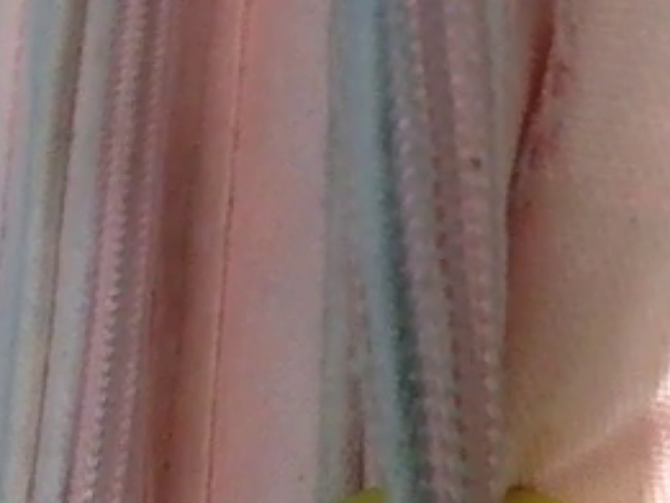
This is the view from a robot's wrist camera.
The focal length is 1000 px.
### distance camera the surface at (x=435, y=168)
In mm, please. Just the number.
70

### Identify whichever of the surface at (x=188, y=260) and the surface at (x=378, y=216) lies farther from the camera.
surface at (x=188, y=260)

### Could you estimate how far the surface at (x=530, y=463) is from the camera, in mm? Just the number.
84

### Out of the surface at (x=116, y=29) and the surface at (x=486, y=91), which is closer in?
surface at (x=486, y=91)

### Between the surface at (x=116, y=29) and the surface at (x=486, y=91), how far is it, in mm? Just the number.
74

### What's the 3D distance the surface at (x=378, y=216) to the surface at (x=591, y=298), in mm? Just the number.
24

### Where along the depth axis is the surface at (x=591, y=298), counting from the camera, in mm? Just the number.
84

